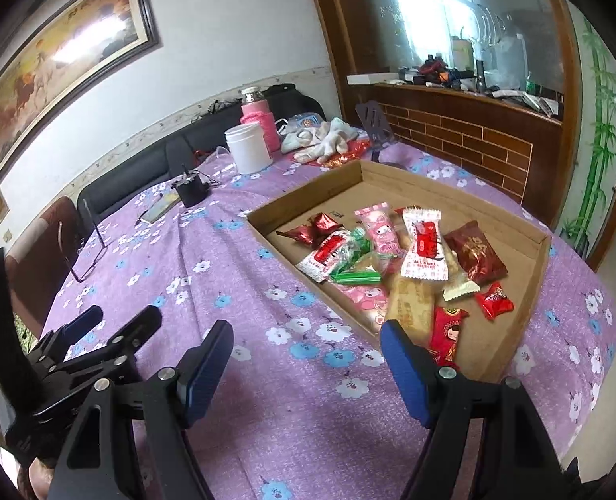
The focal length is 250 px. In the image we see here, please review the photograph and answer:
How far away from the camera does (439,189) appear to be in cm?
27.5

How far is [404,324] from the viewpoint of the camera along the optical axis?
0.500 ft

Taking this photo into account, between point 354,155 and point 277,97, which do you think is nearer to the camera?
point 354,155

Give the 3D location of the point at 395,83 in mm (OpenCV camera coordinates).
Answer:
(417, -798, 918)

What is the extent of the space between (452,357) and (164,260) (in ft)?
1.279

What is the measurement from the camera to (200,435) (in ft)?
0.464

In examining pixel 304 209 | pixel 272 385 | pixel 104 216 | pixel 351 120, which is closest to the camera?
pixel 272 385

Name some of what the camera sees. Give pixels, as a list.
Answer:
- shallow cardboard tray (520, 308)

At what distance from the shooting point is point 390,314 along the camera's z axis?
0.533 feet

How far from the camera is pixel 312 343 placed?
0.641ft

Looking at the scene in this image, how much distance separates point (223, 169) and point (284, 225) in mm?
362

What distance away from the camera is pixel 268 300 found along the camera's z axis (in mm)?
239

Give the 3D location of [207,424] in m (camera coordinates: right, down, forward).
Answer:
(-0.081, 0.140, 0.149)

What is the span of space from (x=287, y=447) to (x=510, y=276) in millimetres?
252

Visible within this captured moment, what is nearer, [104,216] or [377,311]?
[377,311]

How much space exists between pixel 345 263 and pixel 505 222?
0.194 m

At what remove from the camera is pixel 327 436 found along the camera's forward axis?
0.429ft

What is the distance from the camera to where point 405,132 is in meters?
1.041
